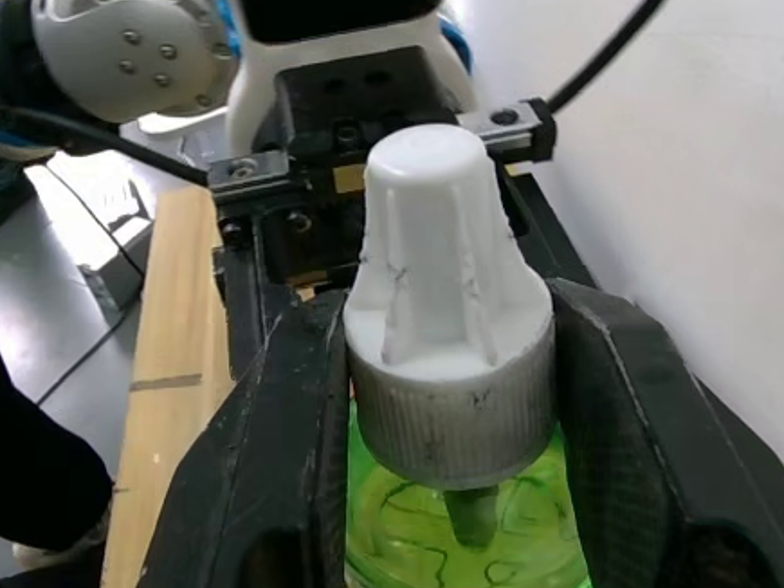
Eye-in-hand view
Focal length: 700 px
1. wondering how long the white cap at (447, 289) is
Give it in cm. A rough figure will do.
5 centimetres
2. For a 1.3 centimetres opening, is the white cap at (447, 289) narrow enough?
no
